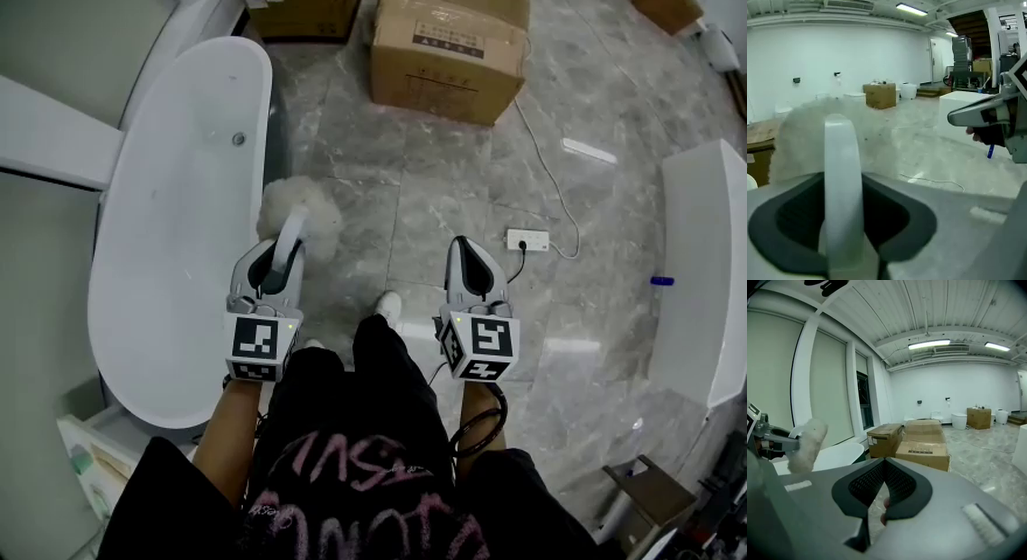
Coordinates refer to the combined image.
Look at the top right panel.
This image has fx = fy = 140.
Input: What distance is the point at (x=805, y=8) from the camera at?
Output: Approx. 1582 mm
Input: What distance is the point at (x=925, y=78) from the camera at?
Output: Approx. 5209 mm
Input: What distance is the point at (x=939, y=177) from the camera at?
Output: Approx. 1377 mm
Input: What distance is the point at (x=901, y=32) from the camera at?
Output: Approx. 3761 mm
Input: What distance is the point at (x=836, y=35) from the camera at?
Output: Approx. 2531 mm
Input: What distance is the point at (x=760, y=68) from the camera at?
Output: Approx. 1698 mm
